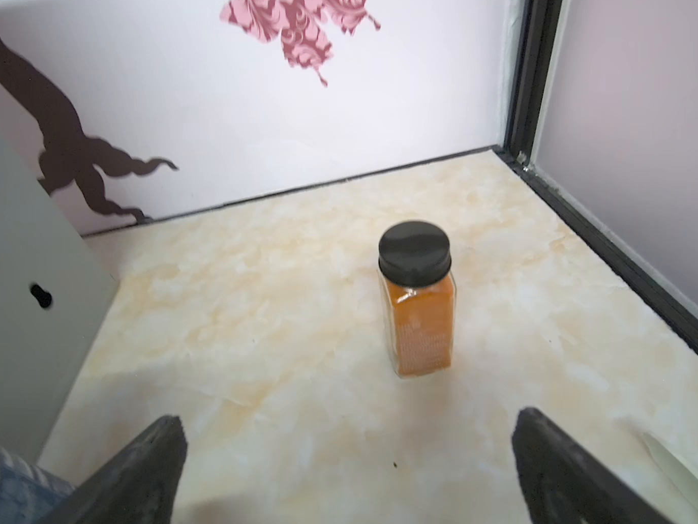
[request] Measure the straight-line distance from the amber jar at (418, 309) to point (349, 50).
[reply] 35 centimeters
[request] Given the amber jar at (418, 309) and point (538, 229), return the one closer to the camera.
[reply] The amber jar at (418, 309)
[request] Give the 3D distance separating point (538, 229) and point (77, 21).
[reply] 54 centimeters
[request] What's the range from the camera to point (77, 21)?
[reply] 36 centimeters
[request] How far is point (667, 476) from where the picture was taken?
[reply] 20 centimeters
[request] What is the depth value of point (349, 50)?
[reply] 42 centimeters
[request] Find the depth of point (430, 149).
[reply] 50 centimeters
